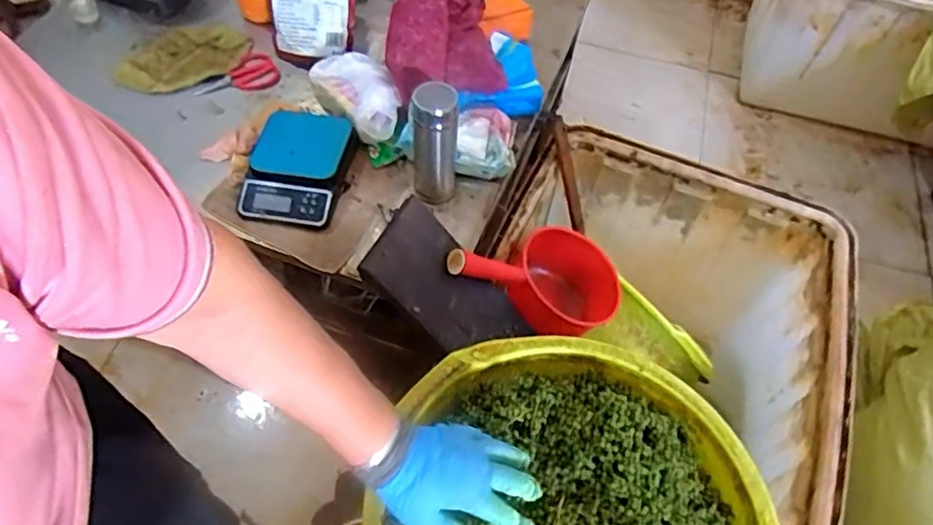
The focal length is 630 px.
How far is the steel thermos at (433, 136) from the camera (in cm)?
101.3
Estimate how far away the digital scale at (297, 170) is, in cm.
106.1
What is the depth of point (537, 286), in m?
0.912
